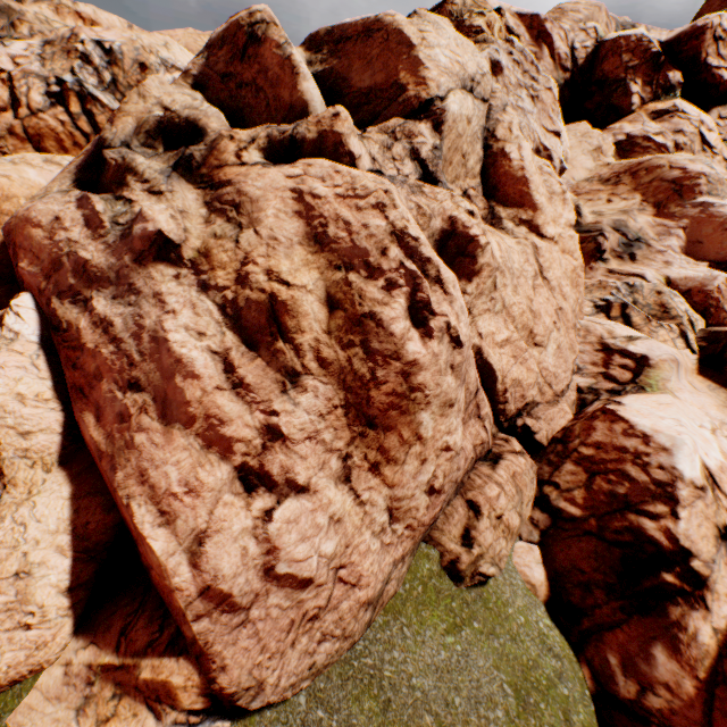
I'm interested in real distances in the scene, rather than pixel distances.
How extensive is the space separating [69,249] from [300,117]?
5107mm

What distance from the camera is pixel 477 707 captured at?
5090mm

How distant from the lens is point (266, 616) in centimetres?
475

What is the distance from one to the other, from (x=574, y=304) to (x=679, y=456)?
16.1 ft

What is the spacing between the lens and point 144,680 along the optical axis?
15.1 ft

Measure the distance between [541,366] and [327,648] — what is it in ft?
23.4

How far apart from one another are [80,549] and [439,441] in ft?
17.6

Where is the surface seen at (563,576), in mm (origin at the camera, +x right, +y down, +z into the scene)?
(3561, 3783, 6457)

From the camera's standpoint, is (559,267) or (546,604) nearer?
(546,604)

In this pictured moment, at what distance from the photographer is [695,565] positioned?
562 cm

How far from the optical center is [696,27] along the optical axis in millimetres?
20375

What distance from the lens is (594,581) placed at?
20.2ft

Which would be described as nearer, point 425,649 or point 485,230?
point 425,649

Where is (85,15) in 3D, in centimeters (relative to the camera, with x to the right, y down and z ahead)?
(-4401, -5516, 5759)

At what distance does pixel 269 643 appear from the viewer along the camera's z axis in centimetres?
482

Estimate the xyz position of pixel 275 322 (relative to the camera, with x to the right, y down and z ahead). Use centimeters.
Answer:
(-123, -58, 508)

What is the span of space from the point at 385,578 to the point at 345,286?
4361 millimetres

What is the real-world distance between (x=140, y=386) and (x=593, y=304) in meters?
12.4

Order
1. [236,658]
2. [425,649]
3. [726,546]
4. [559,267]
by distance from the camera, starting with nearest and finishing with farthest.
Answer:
[236,658]
[425,649]
[726,546]
[559,267]

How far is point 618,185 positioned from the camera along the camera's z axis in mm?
15789

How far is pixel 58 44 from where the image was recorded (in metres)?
44.3

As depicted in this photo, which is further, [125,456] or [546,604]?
[546,604]

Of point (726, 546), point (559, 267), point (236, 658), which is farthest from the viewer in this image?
point (559, 267)
